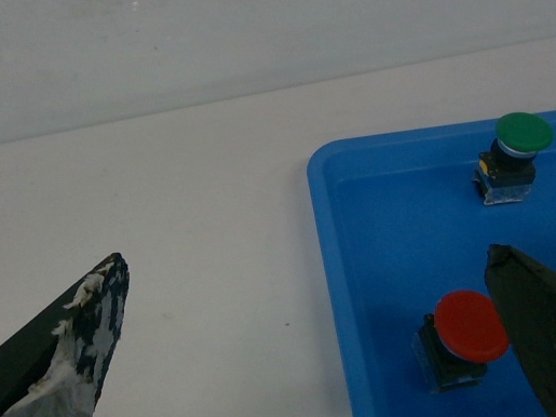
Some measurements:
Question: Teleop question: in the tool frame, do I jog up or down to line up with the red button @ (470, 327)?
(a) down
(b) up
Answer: (a)

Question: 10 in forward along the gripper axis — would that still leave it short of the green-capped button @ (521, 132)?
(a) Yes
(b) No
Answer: (b)

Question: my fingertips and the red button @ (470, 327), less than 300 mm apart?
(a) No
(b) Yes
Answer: (b)

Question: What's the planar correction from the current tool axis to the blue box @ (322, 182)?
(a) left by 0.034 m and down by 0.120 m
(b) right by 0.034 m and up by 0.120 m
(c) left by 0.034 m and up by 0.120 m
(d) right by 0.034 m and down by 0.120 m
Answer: (d)

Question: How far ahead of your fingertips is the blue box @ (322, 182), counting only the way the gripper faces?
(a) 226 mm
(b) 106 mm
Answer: (a)

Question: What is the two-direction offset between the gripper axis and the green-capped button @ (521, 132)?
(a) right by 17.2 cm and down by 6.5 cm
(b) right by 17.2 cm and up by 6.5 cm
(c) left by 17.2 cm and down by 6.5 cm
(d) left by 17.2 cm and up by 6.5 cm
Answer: (a)

